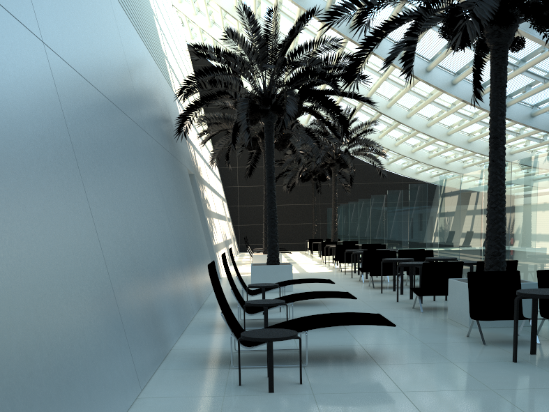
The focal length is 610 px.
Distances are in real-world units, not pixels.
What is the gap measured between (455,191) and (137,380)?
35.5ft

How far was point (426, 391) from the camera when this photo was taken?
17.8 ft

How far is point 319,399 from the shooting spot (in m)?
5.23

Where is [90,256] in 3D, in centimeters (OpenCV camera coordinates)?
(-158, 43, 518)

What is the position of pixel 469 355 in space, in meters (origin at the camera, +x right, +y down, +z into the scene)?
(2.27, 1.73, 6.93)

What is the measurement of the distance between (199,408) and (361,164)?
3583 centimetres

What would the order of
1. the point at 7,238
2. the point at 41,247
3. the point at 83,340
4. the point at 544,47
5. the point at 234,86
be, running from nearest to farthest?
the point at 7,238, the point at 41,247, the point at 83,340, the point at 234,86, the point at 544,47

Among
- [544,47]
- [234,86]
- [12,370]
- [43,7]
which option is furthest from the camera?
[544,47]

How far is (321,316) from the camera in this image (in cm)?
727

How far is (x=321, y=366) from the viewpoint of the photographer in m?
6.52

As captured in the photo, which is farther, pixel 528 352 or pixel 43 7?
pixel 528 352

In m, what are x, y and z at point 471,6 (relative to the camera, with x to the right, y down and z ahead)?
(2.35, -2.34, 7.88)

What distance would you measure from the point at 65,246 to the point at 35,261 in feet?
2.31

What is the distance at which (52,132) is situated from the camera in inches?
202

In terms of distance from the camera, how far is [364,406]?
197 inches

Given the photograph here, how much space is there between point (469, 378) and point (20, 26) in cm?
509

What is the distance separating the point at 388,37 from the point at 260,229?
2014 centimetres

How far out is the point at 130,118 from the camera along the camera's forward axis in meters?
9.40

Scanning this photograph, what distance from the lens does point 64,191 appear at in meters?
4.98

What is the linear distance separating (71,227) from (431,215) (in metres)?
13.5

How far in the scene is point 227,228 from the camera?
1222 inches

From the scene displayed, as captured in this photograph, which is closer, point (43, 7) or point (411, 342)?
point (43, 7)

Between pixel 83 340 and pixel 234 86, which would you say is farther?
pixel 234 86
